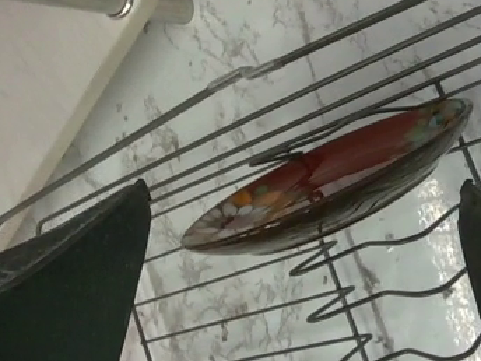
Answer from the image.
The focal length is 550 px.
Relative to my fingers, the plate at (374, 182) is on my right.
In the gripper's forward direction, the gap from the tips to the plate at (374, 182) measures 40 millimetres.
